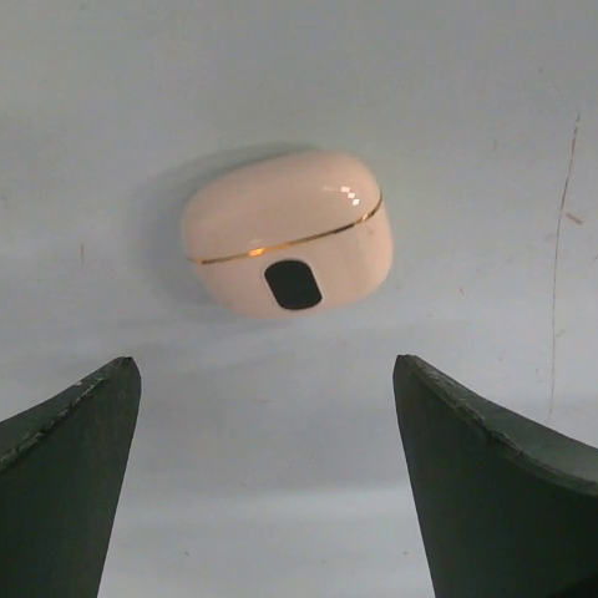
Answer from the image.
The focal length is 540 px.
* **the cream charging case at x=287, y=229 side-to-side offset from the gripper axis:** 0.2 inches to the right.
* **fingertip approach distance the cream charging case:** 0.7 inches.
